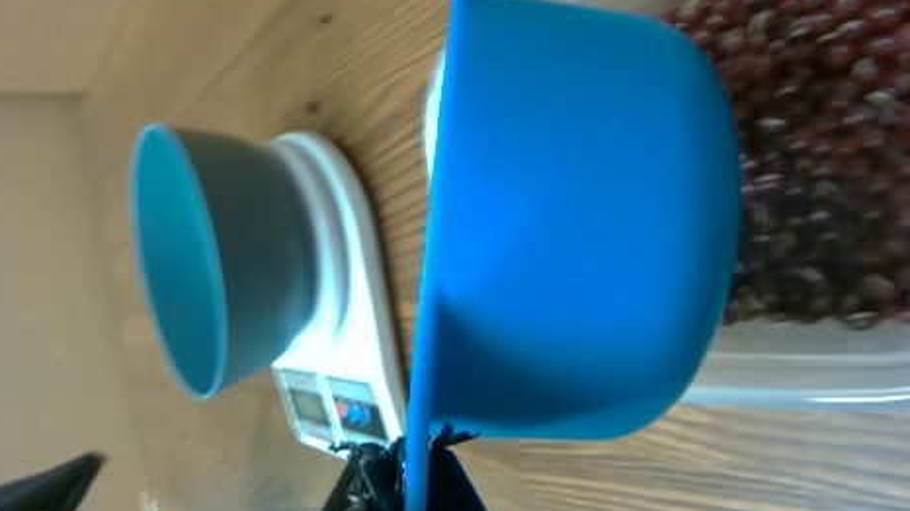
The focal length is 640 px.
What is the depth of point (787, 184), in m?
0.15
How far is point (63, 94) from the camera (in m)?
1.04
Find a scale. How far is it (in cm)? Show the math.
Pixel: (336, 369)
Edge pixels: (303, 133), (347, 442)
Size in the image = sqrt((347 - 303)^2 + (442 - 133)^2) = 312 px
True size ≈ 20.3 cm
Distance = focal length * true size / size in the image = 640 * 20.3 / 312 = 41.6 cm
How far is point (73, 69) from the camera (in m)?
0.93
